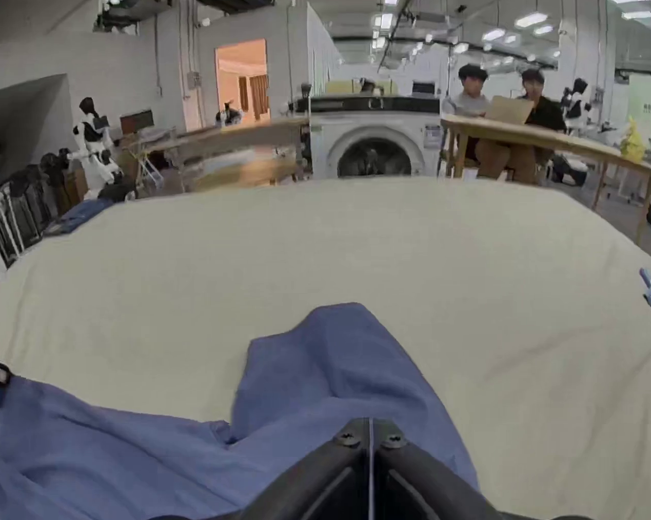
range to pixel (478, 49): 595 centimeters
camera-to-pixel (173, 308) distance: 38 centimeters
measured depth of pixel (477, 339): 28 centimeters
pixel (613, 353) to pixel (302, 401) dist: 37 centimeters
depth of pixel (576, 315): 29 centimeters
